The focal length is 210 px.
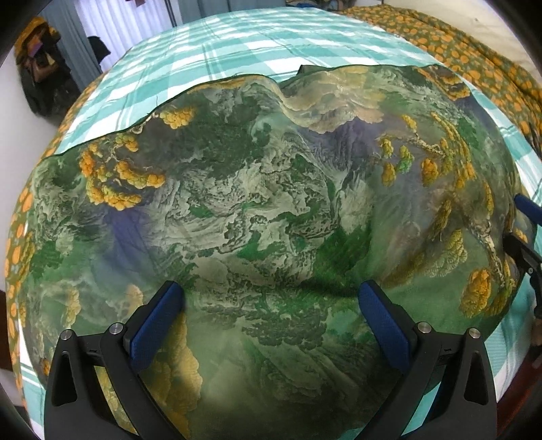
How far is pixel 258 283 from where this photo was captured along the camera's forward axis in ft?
0.393

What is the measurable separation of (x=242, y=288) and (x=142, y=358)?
0.231 feet

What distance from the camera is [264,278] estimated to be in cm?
12.0

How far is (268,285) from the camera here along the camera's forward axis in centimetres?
11.9

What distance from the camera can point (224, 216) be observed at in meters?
0.126

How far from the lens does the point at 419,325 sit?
0.203 feet

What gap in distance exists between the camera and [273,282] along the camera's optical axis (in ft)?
0.393

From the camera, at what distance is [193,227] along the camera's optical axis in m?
0.126

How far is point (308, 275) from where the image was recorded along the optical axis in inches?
4.71

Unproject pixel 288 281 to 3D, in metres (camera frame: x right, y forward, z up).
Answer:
(0.012, 0.119, -0.034)

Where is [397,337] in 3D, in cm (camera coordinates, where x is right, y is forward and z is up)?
(5.2, 6.3, -4.6)

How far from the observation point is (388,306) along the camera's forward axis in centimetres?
8.0

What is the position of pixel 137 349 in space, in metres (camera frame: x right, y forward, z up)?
(-0.050, 0.057, -0.048)
